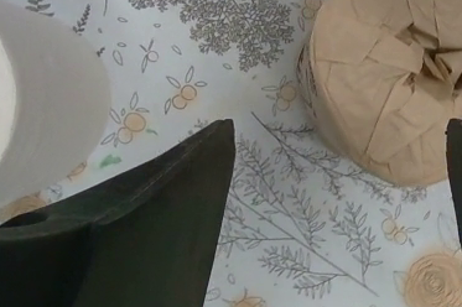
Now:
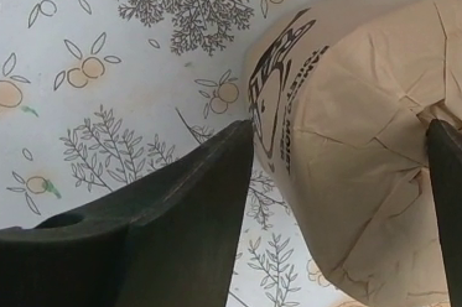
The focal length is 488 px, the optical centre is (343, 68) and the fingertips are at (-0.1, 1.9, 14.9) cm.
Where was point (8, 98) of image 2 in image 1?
[136, 125]
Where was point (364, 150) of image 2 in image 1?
[362, 66]
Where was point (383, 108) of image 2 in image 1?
[368, 35]
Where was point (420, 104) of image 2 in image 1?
[396, 28]
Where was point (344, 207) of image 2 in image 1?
[357, 108]
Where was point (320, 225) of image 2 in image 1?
[343, 127]
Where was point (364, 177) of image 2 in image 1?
[367, 85]
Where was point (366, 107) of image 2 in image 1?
[356, 37]
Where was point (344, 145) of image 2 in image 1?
[346, 64]
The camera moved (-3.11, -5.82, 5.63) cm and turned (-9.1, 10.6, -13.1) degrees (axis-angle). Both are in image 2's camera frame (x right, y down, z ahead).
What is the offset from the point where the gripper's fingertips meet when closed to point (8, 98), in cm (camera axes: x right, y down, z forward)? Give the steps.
Match in image 1: (136, 125)
Lens distortion: small
With the camera's turn undone = (136, 125) rotated by (9.1, -10.6, 13.1) degrees = (20, -15)
Parallax in y = -15 - 98 = -113 px
Pixels from centre = -15 - 68 = -83 px
Depth = (focal length × move down - pixels from centre × move ahead) / parallax = (488 × (-5.82) - (-83) × 5.63) / (-113) = (-2840.16 - (-467.29)) / (-113) = -2372.87 / (-113) = 21.0 cm
Right of the camera ≈ -14.6 cm
Down from the camera ≈ 1.3 cm
Offset = (right, down, depth) - fingertips = (-14.6, 1.3, 21.0) - (-0.1, 1.9, 14.9) = (-14.5, -0.6, 6.1) cm
Between the fingers? no
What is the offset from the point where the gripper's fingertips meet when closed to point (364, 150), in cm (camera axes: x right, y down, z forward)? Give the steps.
Match in image 1: (362, 66)
Lens distortion: small
With the camera's turn undone = (362, 66) rotated by (9.1, -10.6, 13.1) degrees = (280, -18)
Parallax in y = -18 - 150 = -168 px
Pixels from centre = -18 - 68 = -86 px
Depth = (focal length × move down - pixels from centre × move ahead) / parallax = (488 × (-5.82) - (-86) × 5.63) / (-168) = (-2840.16 - (-484.18)) / (-168) = -2355.98 / (-168) = 14.0 cm
Right of the camera = (x - centre x) × depth / focal length = (364 - 343) × 14.0 / 488 = 0.6 cm
Down from the camera = (y - centre y) × depth / focal length = (150 - 68) × 14.0 / 488 = 2.4 cm
Offset = (right, down, depth) - fingertips = (0.6, 2.4, 14.0) - (-0.1, 1.9, 14.9) = (0.7, 0.5, -0.9) cm
Between the fingers? yes
